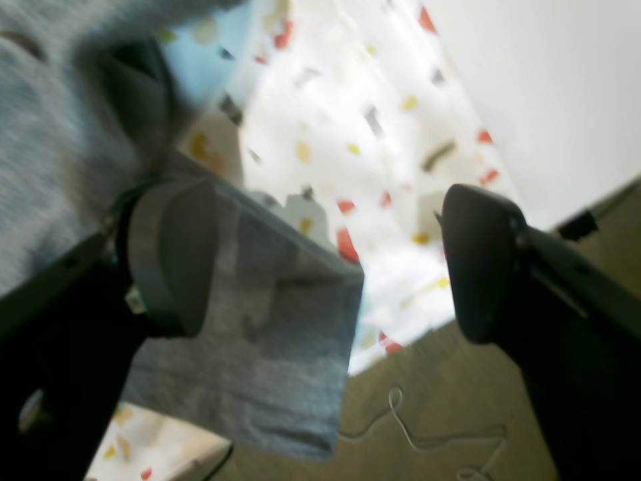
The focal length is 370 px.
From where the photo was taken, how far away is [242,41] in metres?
0.169

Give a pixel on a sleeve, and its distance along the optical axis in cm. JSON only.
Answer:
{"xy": [272, 335], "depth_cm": 19.5}

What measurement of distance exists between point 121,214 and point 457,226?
0.079 meters

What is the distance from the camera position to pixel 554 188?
0.600ft

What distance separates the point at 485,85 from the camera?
0.172m

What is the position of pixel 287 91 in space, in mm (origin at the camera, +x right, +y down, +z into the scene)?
(-16, -70, 174)

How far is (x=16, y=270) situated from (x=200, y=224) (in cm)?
15.2

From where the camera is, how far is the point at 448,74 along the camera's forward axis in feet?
0.546

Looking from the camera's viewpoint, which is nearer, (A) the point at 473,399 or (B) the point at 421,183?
(B) the point at 421,183

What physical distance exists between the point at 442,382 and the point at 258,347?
103.0 cm

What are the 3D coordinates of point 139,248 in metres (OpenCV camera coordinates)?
(-0.034, 0.002, 0.069)

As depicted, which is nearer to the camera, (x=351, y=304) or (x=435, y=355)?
(x=351, y=304)

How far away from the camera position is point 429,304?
0.192 meters

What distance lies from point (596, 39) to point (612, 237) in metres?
1.073

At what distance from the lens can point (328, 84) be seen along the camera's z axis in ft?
0.566

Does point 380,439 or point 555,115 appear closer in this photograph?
point 555,115

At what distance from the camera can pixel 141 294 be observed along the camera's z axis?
73mm

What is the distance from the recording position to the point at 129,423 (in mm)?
210
